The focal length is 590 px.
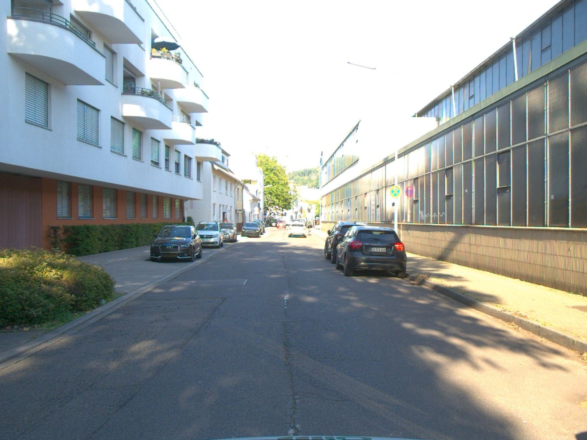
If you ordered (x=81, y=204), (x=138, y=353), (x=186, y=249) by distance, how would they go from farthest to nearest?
(x=81, y=204)
(x=186, y=249)
(x=138, y=353)

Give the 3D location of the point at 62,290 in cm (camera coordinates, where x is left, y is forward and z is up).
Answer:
(399, 1021, -117)

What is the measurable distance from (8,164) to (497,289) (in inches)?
585

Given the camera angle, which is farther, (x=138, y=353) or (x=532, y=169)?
(x=532, y=169)

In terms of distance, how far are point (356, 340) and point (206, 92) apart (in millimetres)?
38153

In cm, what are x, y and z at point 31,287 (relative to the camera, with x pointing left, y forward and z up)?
(424, 958, -104)

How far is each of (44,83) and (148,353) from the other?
52.7 ft

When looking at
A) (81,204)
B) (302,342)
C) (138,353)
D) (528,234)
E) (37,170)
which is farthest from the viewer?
(81,204)

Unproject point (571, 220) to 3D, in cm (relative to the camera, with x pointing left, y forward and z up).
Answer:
(-561, 1194, -2)

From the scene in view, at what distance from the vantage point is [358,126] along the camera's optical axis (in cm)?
4517

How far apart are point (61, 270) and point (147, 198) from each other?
28.5m

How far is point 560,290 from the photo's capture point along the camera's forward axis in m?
12.2

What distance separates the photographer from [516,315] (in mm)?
9562

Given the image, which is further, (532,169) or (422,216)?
(422,216)

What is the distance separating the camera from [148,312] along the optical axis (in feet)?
34.9

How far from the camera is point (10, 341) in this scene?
25.9 ft

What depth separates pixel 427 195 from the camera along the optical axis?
931 inches

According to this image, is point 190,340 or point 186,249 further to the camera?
point 186,249

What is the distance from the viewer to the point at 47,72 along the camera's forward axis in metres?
20.2

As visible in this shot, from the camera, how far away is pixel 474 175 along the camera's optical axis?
18.0 metres

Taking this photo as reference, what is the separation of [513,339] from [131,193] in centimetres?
3028

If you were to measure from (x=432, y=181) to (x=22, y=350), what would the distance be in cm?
1804

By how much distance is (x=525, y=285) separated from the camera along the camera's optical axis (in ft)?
43.5
